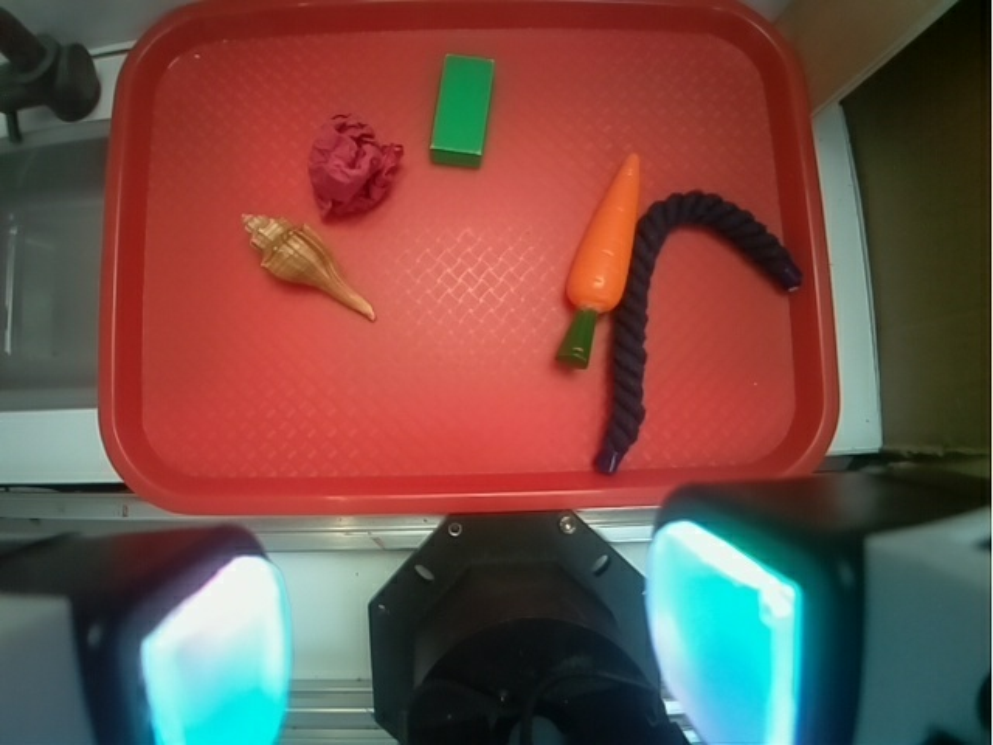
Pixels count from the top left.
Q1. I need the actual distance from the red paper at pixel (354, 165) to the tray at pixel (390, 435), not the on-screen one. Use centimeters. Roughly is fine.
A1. 14 cm

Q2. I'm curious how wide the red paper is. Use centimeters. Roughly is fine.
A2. 4 cm

